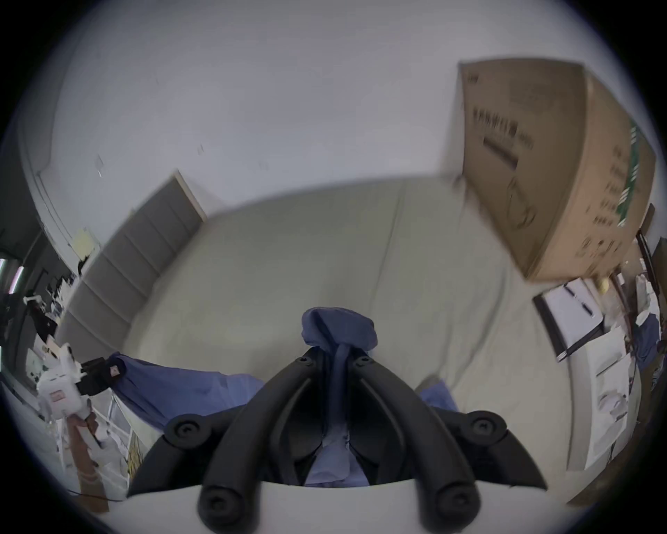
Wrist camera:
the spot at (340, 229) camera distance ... 24.5 inches
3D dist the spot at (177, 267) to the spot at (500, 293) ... 49.1 inches
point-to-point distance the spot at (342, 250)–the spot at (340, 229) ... 4.0 inches
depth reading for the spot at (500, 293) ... 13.4 inches
